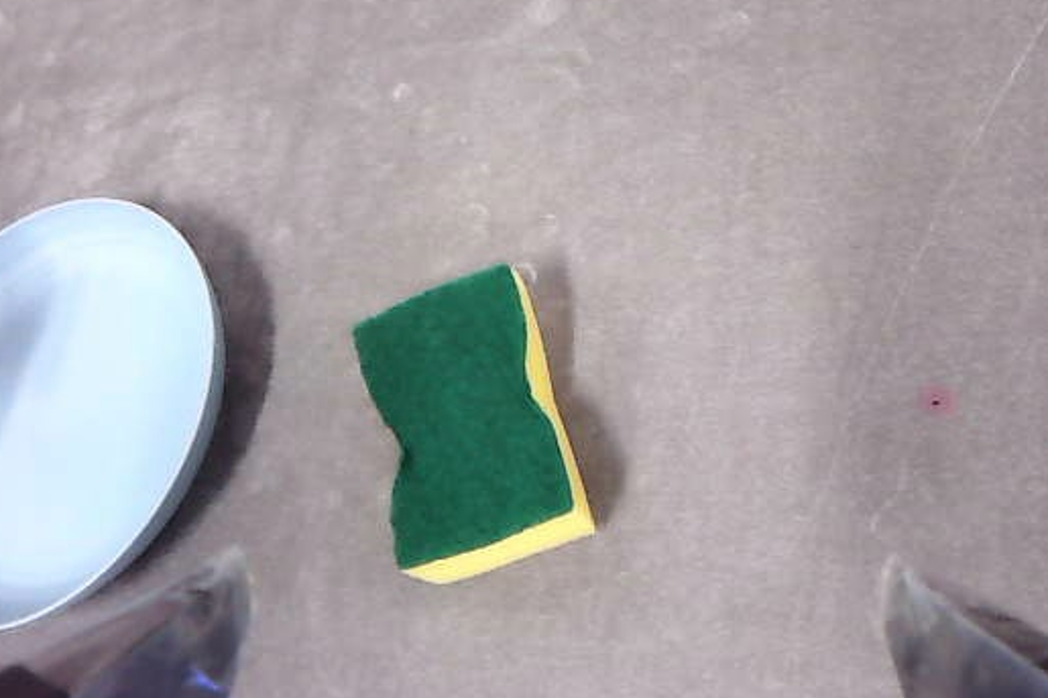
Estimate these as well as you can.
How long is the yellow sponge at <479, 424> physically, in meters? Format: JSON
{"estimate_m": 0.104}
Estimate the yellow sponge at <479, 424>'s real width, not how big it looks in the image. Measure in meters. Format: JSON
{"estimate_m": 0.059}
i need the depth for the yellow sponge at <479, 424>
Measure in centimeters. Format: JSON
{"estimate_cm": 31.8}
